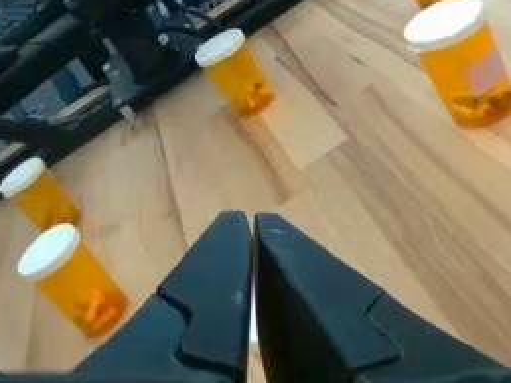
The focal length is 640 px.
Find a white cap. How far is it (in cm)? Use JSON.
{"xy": [446, 22], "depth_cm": 35.5}
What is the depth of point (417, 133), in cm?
40.4
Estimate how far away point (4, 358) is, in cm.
46.4
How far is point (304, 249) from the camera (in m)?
0.088
